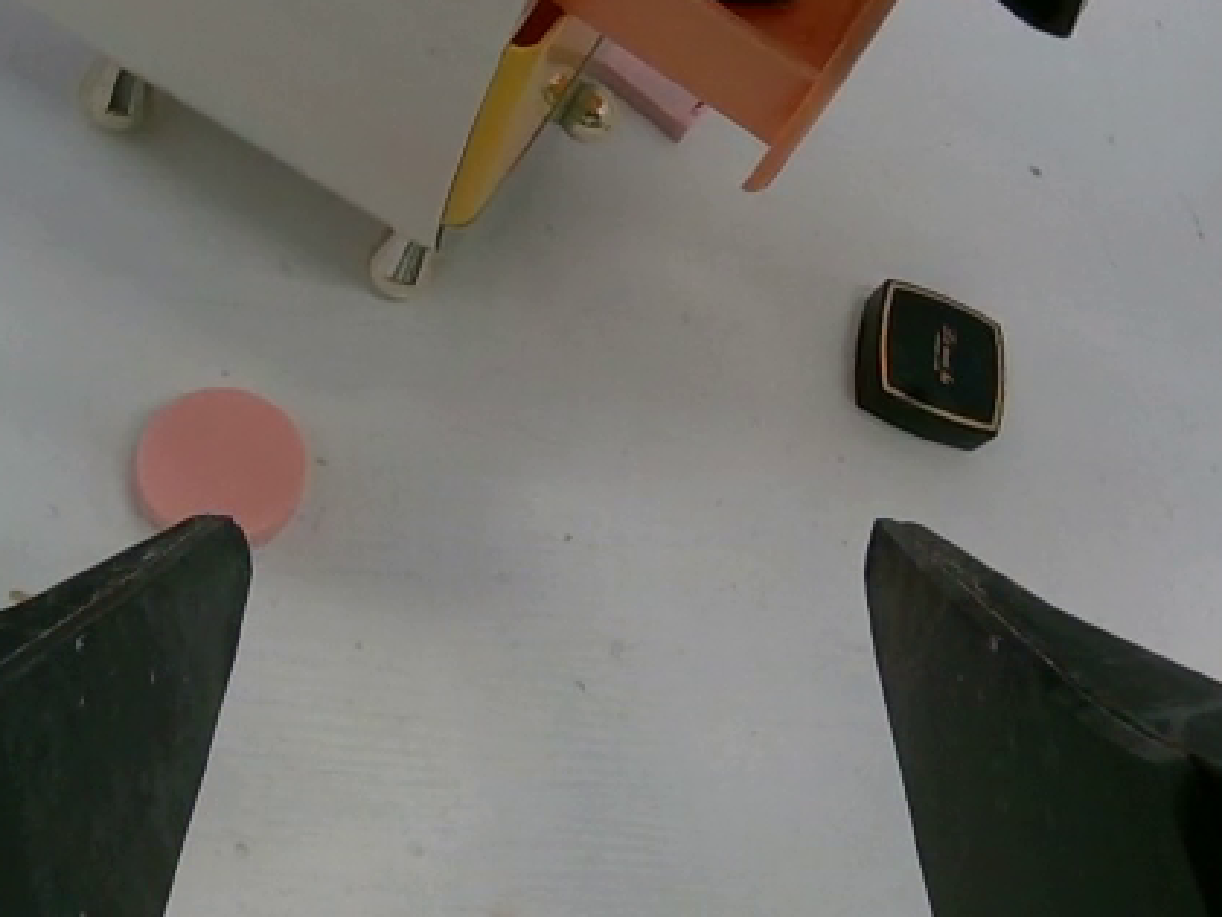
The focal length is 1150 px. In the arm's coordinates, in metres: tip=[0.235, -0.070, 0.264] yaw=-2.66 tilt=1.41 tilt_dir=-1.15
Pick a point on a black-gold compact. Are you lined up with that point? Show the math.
Black-gold compact: pixel (926, 368)
Spot straight below the gripper: (282, 834)
Gap right in the picture ~ 0.247 m
Gap up in the picture ~ 0.206 m
Picture right, in the arm's axes = (cos(yaw), sin(yaw)) = (cos(-2.66), sin(-2.66)) = (-0.886, -0.463)
Picture up, in the arm's axes = (-sin(yaw), cos(yaw)) = (0.463, -0.886)
Move = gap right * picture right + gap up * picture up = 0.247 * (-0.886, -0.463) + 0.206 * (0.463, -0.886) = (-0.123, -0.297) m
New position = tip + move = (0.235, -0.070) + (-0.123, -0.297) = (0.112, -0.367) m
Length of the move = sqrt((-0.123)**2 + (-0.297)**2) = 0.321 m
Lined up (within 0.02 m)? 0.321 >= 0.02, so no
